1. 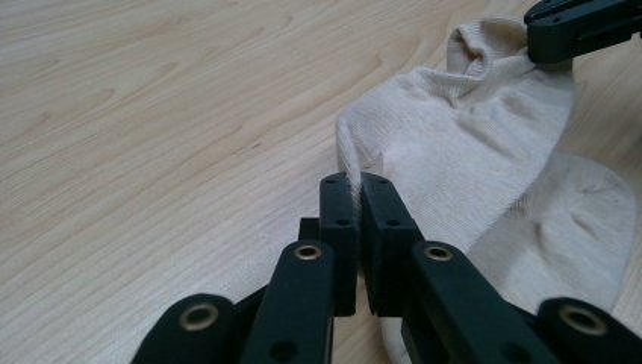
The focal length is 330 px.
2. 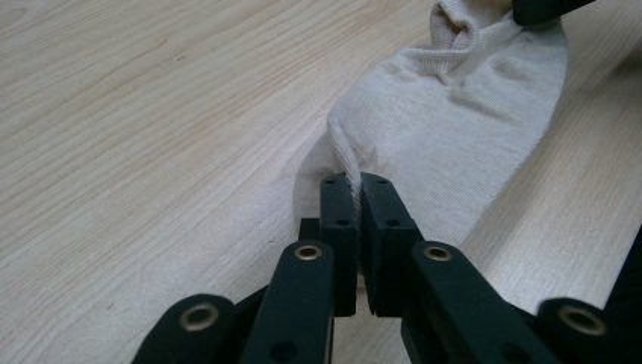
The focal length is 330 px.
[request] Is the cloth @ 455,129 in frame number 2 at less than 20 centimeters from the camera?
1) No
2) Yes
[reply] 2
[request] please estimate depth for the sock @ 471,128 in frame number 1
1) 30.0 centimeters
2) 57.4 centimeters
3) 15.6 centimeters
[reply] 3
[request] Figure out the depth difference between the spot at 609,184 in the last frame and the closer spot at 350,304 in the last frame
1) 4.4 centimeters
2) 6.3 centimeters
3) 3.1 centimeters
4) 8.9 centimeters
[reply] 4
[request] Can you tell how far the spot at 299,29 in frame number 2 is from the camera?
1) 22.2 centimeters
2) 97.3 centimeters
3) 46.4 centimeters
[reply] 1
